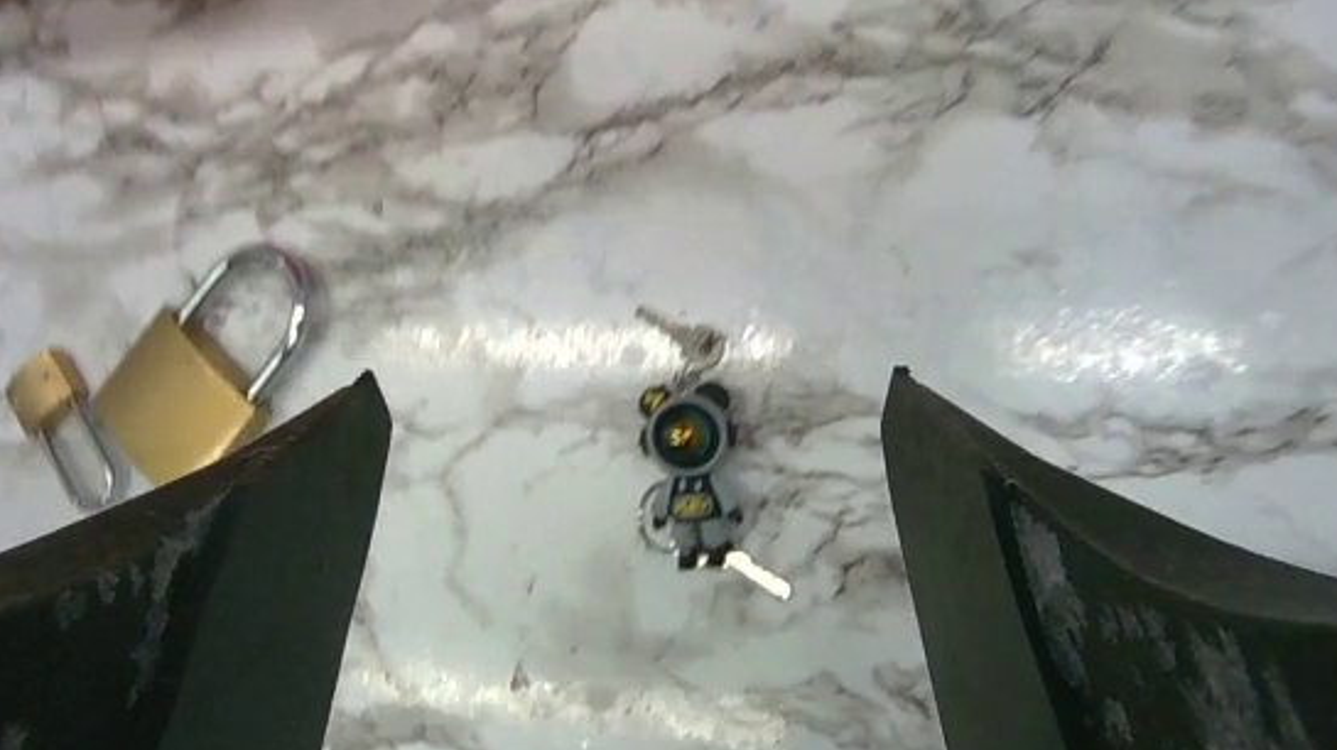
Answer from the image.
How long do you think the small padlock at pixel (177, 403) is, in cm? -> 10.0 cm
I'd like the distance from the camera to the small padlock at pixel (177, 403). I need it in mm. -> 371 mm
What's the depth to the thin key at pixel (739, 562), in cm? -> 31.3 cm
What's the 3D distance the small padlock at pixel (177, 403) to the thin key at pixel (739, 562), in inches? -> 8.9 in
